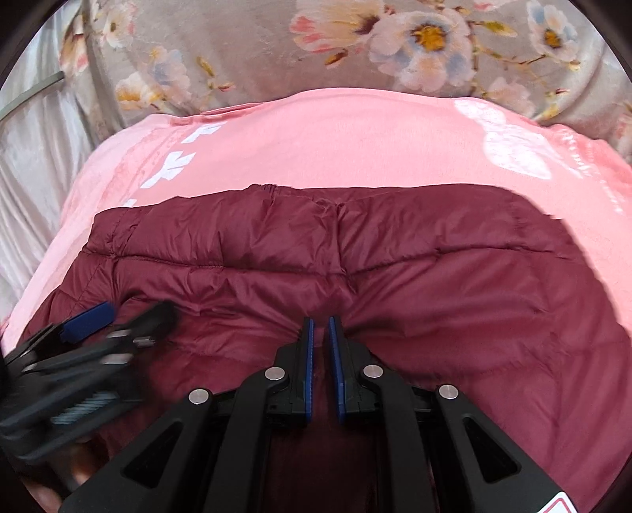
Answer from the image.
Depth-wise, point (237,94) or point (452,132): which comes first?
point (452,132)
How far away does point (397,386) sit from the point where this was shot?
67 millimetres
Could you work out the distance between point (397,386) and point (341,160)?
261 millimetres
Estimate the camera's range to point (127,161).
383 millimetres
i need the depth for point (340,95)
385 millimetres
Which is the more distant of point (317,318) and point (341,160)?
point (341,160)
